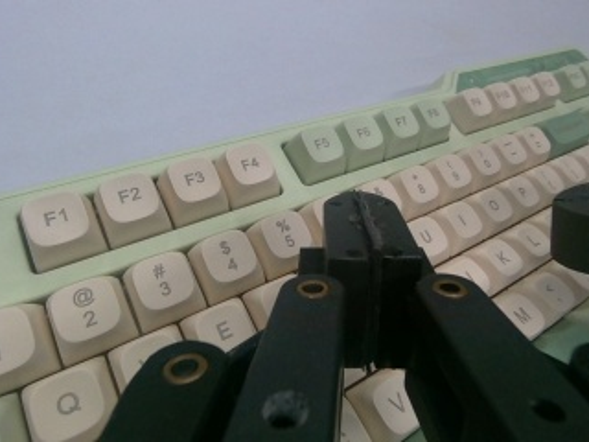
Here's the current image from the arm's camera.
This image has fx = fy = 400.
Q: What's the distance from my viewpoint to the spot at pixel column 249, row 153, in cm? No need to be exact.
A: 13 centimetres
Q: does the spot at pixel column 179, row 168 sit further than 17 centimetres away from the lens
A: no
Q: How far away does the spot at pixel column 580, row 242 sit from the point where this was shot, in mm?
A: 108 millimetres
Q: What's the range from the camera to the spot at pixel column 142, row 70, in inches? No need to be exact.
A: 8 inches
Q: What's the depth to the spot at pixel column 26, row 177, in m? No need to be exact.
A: 0.16 metres
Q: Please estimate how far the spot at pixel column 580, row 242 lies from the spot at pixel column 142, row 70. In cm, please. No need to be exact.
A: 20 centimetres
